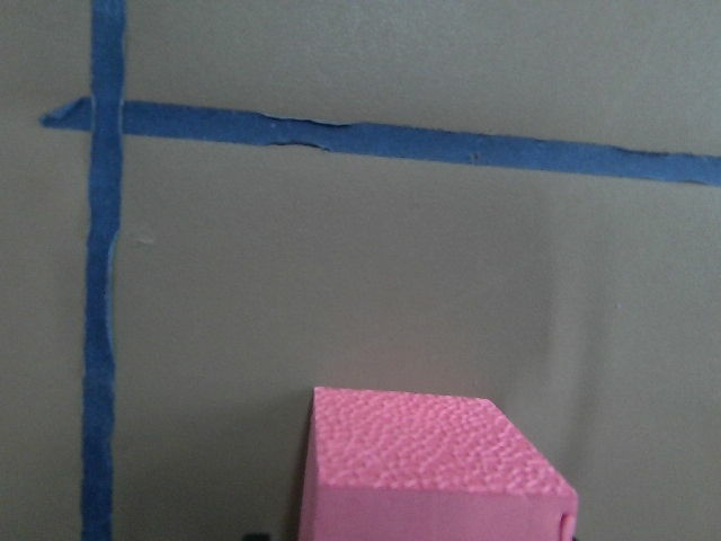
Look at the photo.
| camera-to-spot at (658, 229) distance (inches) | 7.1 |
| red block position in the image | (428, 467) |
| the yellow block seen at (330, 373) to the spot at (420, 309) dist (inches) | yellow block not found |
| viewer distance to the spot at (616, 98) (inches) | 6.8 |
